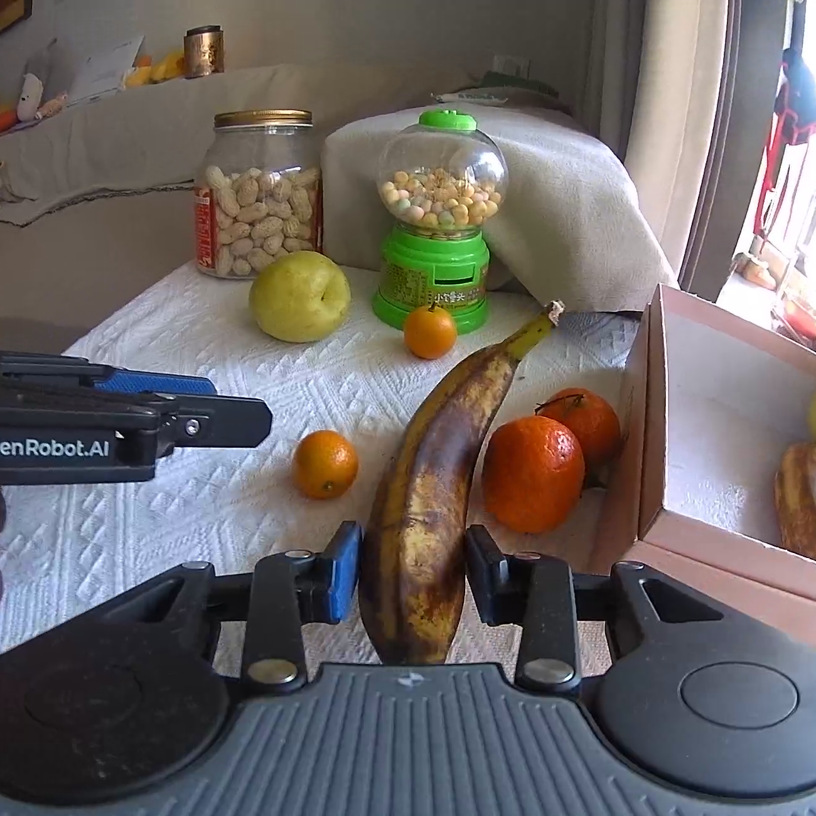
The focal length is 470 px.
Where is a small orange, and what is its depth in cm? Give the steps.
Pixel: (324, 463)
Endpoints: (326, 429), (326, 499)
Apparent size = 499 - 429 = 70 px
Real size ~ 3.1 cm
Depth = focal length * real size / apparent size = 470 * 3.1 / 70 = 20.8 cm
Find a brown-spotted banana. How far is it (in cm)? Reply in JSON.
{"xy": [437, 477], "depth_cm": 14.2}
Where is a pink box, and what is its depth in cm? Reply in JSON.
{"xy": [651, 440], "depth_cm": 16.4}
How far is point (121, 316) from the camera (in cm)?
32.0
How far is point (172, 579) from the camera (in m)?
0.079
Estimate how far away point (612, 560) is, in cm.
15.4
